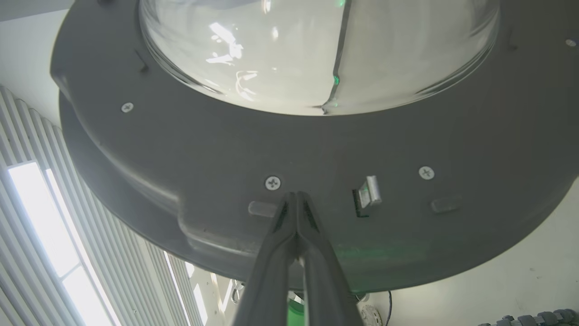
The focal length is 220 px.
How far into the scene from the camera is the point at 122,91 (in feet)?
0.476

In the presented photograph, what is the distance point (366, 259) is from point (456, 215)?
0.047m

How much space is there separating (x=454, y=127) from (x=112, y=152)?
186mm

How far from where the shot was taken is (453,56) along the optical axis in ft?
0.485

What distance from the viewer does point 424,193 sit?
107 mm

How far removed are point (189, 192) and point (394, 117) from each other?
11.9 cm

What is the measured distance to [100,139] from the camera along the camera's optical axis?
12.5 centimetres

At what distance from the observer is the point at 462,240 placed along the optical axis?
9.8 cm

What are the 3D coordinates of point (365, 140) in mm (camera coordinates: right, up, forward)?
(42, 12, 122)

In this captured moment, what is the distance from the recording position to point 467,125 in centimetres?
12.2

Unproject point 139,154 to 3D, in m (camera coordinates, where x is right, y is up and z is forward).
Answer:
(-0.079, 0.004, 0.119)

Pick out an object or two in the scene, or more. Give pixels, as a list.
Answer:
- plain white wall (520,272)
- long lit strip (40,226)

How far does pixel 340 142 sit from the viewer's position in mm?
121

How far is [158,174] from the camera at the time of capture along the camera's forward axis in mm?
114

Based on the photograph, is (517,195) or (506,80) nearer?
(517,195)

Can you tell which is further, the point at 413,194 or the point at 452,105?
the point at 452,105

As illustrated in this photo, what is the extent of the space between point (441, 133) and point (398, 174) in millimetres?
37
